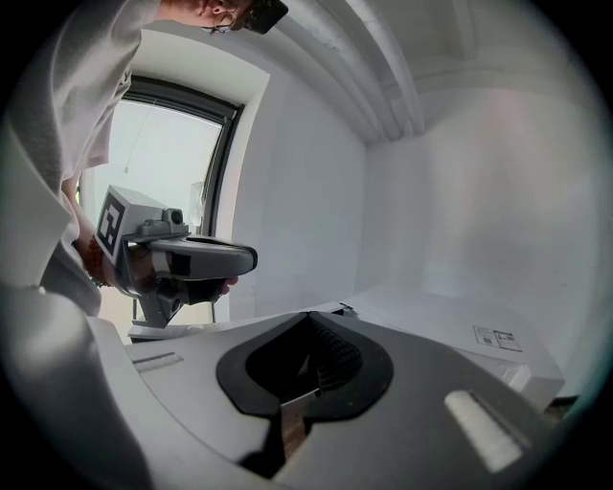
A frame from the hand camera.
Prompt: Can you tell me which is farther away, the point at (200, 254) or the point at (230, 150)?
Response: the point at (230, 150)

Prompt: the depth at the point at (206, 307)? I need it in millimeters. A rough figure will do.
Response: 638 millimeters

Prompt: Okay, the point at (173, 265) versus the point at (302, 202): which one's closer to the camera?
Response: the point at (173, 265)

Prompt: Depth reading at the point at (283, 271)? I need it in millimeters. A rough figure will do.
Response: 641 millimeters

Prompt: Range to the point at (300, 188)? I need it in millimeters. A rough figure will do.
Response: 664 millimeters

